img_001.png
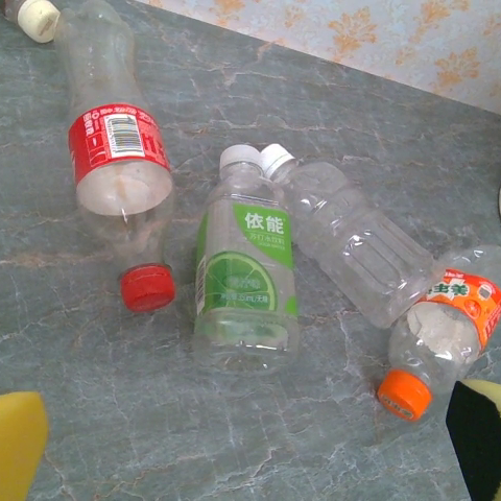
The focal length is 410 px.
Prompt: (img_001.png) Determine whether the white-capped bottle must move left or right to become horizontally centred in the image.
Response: Left

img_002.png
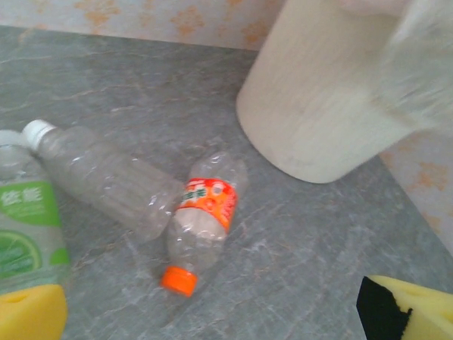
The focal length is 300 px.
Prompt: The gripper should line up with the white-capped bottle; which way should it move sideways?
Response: Left

